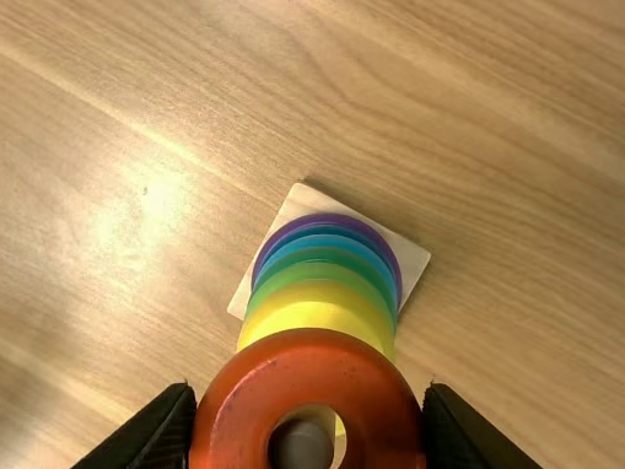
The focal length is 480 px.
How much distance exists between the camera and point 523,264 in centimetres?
27.3

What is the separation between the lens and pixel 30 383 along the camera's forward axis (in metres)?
0.298

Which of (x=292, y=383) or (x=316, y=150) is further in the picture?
(x=316, y=150)

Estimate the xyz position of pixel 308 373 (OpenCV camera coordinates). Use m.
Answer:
(-0.001, 0.025, 0.086)

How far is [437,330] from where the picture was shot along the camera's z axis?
0.920 ft

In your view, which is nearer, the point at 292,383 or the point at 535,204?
the point at 292,383

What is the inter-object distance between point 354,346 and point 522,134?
221 millimetres

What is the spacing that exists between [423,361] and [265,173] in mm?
144

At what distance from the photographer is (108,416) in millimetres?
298

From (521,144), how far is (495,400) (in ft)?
0.497

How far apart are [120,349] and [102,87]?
15.7 cm

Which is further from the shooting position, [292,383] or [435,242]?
[435,242]

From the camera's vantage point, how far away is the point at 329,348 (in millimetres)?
87

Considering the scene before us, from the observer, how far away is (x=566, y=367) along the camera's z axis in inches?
10.99

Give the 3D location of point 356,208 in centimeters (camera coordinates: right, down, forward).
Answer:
(2.5, -1.5, 27.5)

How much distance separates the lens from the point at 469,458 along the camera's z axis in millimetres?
76

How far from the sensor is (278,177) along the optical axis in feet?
0.900
